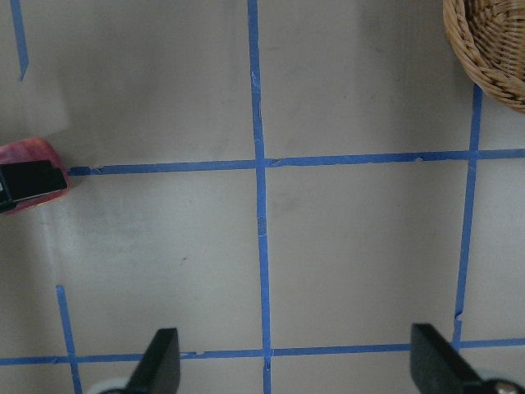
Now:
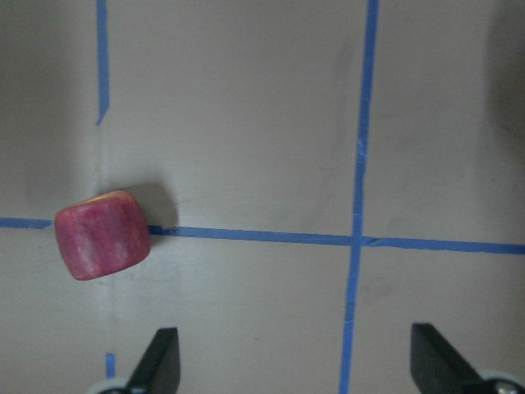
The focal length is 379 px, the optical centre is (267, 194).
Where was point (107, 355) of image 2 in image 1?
[57, 286]
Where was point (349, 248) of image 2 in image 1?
[254, 170]
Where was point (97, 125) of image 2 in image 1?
[20, 81]
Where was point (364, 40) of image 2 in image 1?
out of view
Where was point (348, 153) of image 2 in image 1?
[242, 85]
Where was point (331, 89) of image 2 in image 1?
[220, 28]
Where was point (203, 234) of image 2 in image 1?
[125, 170]
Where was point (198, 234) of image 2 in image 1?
[122, 170]
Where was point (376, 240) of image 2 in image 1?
[276, 161]
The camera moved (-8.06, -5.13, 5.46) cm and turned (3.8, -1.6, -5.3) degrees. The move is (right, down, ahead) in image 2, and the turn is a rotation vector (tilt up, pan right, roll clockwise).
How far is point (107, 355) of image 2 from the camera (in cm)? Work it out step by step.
Same point in image 1: (57, 286)
Lens distortion: small
Without the rotation = (57, 286) rotated by (-3.8, 1.6, 5.3) degrees = (59, 292)
Parallax in y = 292 − 355 = -63 px
Pixels from centre = 292 − 194 = 98 px
Depth = (focal length × move down − pixels from centre × move ahead) ÷ parallax = (379 × (-5.13) − 98 × 5.46) ÷ (-63) = (-1944.27 − 535.08) ÷ (-63) = -2479.35 ÷ (-63) = 39.4 cm
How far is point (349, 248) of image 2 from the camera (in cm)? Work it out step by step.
Same point in image 1: (254, 170)
Lens distortion: small
Without the rotation = (254, 170) rotated by (-3.8, 1.6, 5.3) degrees = (266, 195)
Parallax in x = 266 − 349 = -83 px
Pixels from centre = 266 − 267 = -1 px
Depth = (focal length × move right − pixels from centre × move ahead) ÷ parallax = (379 × (-8.06) − (-1) × 5.46) ÷ (-83) = (-3054.74 − (-5.46)) ÷ (-83) = -3049.28 ÷ (-83) = 36.7 cm
